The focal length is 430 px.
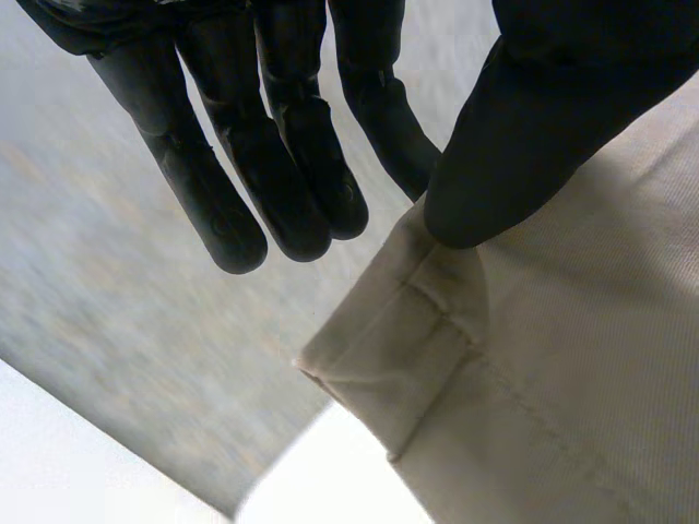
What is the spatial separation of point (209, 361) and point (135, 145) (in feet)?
1.114

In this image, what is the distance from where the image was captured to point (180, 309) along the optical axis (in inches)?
25.65

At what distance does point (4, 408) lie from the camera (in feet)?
1.749

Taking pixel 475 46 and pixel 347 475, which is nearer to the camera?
pixel 347 475

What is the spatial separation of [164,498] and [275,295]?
1.104 ft

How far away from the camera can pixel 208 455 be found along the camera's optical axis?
69.1 centimetres

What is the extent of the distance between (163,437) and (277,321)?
0.255 metres

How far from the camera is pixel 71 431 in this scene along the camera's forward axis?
0.586 metres

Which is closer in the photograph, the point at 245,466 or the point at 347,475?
the point at 347,475

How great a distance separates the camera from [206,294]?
65.7cm

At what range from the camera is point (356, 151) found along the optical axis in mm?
681

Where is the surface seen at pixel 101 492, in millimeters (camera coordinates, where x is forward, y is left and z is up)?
(540, 317, -289)

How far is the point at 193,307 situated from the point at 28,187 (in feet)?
0.904

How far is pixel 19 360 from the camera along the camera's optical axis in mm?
610

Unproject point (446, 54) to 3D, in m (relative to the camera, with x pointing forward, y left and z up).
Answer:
(0.696, -0.156, 0.346)

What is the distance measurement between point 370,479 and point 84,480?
36.2 centimetres

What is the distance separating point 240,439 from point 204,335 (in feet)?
0.608

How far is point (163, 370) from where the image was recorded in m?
0.657

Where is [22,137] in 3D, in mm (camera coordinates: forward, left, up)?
(575, 444, 174)

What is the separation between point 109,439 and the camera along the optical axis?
632 millimetres
